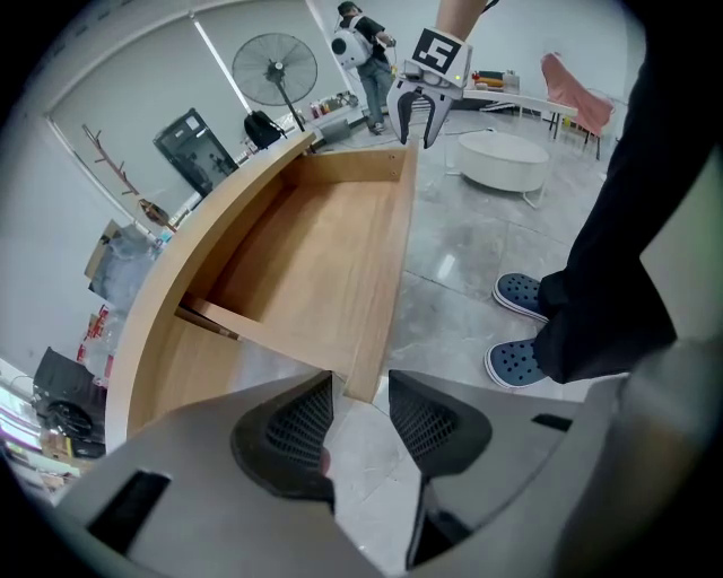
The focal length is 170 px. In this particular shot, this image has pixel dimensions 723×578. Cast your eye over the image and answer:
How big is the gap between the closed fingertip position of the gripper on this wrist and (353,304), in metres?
0.064

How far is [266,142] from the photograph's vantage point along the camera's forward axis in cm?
152.3

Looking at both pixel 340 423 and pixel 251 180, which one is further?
pixel 340 423

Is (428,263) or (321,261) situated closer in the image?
(321,261)

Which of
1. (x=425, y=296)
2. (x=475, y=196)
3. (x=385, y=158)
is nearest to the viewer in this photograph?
(x=385, y=158)

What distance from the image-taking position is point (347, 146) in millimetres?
1671

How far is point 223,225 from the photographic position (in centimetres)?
15.9

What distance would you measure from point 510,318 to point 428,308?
248mm

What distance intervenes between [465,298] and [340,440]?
550 mm

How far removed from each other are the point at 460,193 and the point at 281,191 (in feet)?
2.623

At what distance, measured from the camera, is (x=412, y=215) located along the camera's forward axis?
0.715 m

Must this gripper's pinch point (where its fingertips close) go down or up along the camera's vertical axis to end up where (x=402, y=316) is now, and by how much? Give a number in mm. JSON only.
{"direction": "down", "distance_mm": 33}

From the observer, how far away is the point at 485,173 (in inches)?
22.83

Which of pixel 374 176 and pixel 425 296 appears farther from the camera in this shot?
pixel 425 296

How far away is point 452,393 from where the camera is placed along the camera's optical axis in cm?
6.0

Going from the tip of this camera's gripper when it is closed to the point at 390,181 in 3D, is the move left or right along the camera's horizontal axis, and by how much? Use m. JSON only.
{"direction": "right", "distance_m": 0.051}

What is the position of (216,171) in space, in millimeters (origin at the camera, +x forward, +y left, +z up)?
(1200, 1425, 1169)

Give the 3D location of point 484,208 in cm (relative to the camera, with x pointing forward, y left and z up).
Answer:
(61.9, -54.9, 35.4)

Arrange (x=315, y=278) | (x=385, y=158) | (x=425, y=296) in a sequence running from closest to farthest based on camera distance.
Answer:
(x=315, y=278) < (x=385, y=158) < (x=425, y=296)

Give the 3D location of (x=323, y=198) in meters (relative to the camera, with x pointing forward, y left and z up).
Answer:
(0.259, 0.059, 0.148)

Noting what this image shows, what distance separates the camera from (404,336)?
1.560 feet

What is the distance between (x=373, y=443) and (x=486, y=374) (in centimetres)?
34.4

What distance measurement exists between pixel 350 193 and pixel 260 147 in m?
2.320

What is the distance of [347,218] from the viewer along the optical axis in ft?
0.736

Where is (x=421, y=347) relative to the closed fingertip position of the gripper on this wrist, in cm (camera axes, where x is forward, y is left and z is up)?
(33.7, -16.5, -11.1)

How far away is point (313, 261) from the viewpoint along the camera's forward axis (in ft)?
0.639
